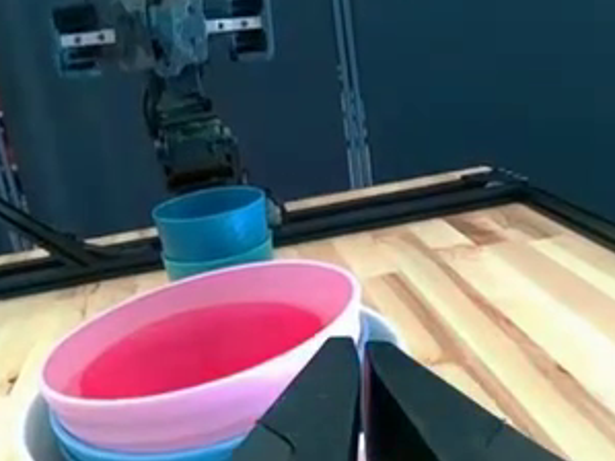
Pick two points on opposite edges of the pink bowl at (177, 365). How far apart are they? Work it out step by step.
Actual size: about 13.1 cm
Edges: (54, 410), (358, 308)
Apparent size = sqrt((358 - 54)^2 + (410 - 308)^2) = 321 px
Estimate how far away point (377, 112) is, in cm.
171.1
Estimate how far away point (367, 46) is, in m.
1.66
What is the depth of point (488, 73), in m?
1.72
